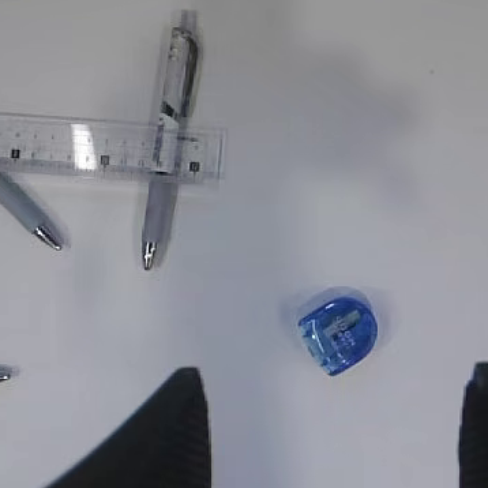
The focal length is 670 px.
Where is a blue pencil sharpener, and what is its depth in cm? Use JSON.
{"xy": [338, 331], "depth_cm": 36.2}
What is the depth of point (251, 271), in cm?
38.2
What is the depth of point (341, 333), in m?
0.36
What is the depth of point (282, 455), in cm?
37.6
